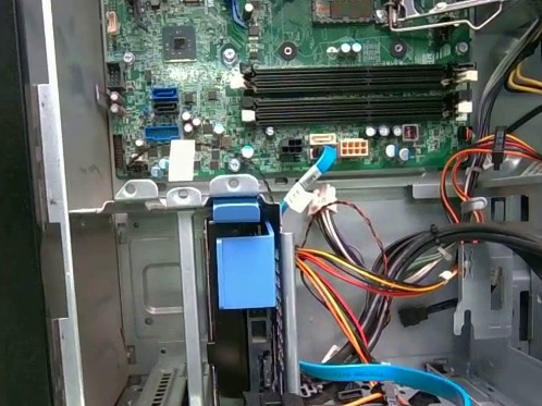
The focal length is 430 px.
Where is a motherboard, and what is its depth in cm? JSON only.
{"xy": [262, 72], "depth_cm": 27.9}
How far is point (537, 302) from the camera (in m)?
0.305
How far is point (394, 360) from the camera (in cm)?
32.3
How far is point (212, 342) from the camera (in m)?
0.162
